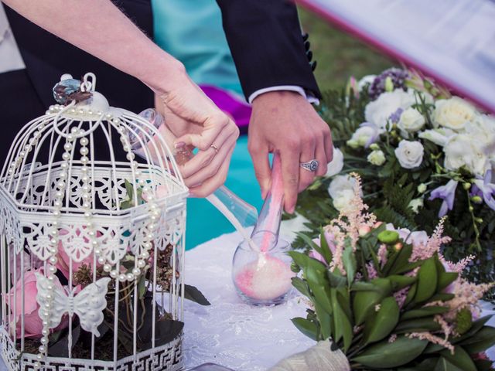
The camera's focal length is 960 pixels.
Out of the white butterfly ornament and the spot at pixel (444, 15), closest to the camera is the spot at pixel (444, 15).
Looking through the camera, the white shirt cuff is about 1163mm away.
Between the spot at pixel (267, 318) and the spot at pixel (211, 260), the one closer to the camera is the spot at pixel (267, 318).
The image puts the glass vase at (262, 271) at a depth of 1078mm.
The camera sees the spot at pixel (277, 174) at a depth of 1163mm.
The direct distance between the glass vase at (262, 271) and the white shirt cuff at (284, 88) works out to 233mm.
